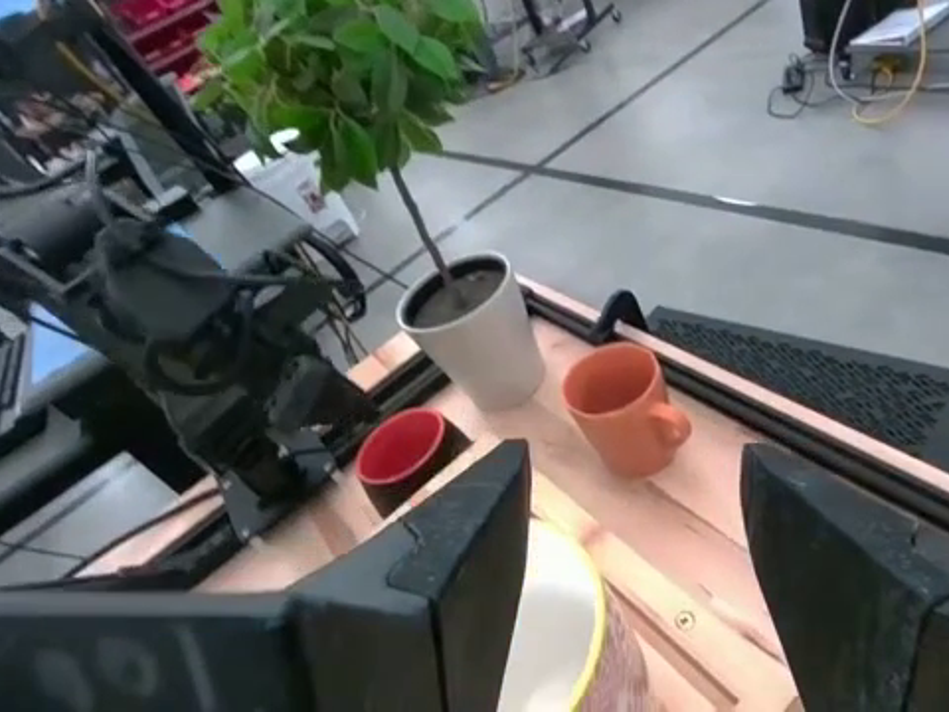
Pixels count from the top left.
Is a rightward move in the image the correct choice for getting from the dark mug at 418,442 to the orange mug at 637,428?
yes

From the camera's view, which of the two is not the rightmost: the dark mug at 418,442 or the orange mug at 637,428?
the dark mug

